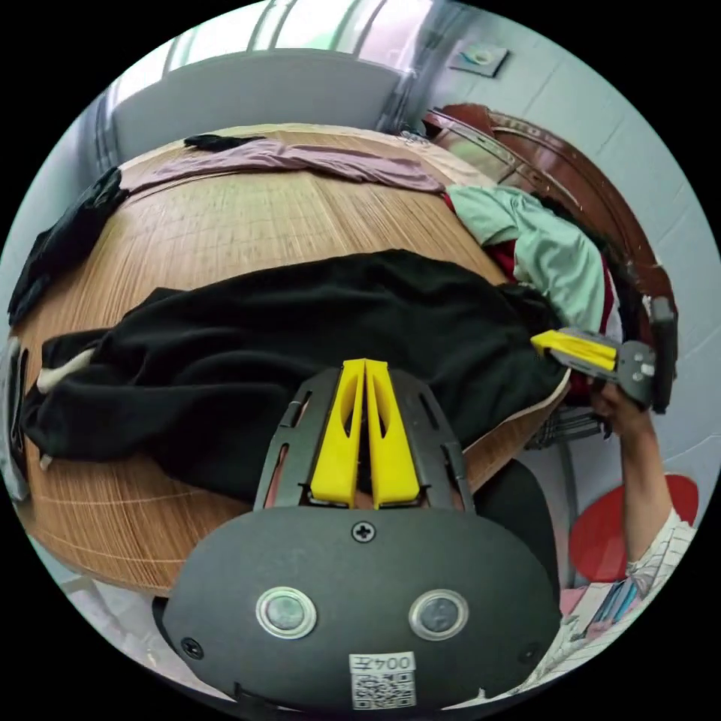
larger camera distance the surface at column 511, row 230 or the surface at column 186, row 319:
The surface at column 511, row 230.
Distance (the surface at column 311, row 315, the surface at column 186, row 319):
15.6 centimeters.
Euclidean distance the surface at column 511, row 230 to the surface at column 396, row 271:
42.2 centimeters.
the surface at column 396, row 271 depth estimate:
29.9 centimeters.
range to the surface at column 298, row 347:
22.9 centimeters.
